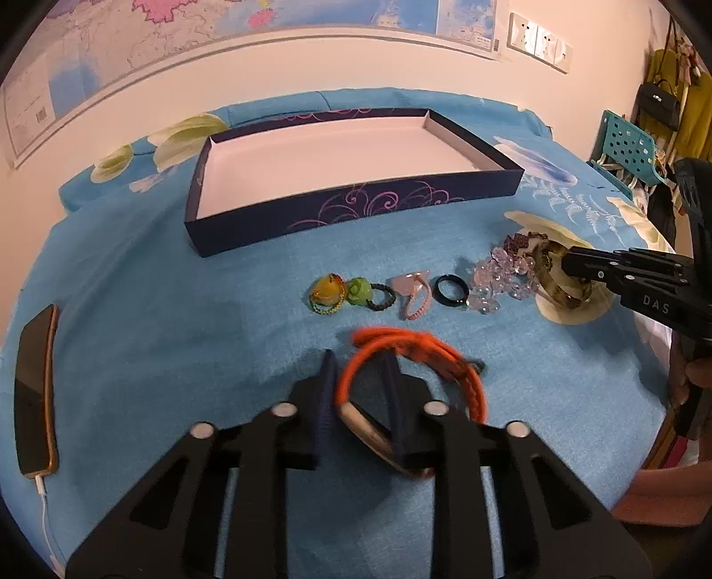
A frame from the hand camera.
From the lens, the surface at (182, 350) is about 127 mm away.
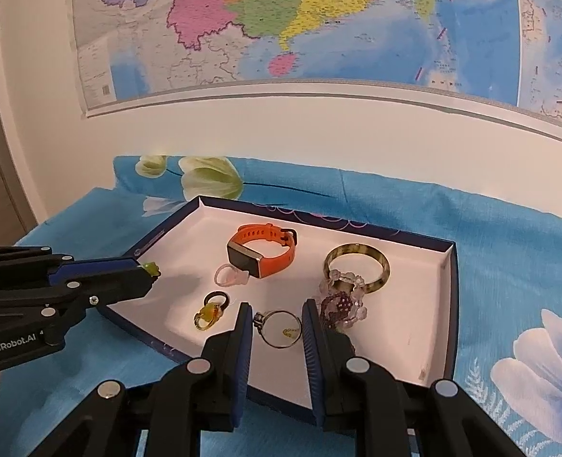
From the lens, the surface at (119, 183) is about 548 mm away.
